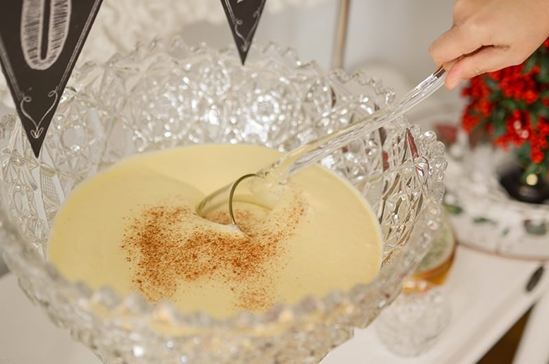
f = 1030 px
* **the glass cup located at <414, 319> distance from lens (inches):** 35
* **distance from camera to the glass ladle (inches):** 30
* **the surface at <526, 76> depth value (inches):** 40
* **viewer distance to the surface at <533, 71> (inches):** 40
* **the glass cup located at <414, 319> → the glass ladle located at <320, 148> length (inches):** 8
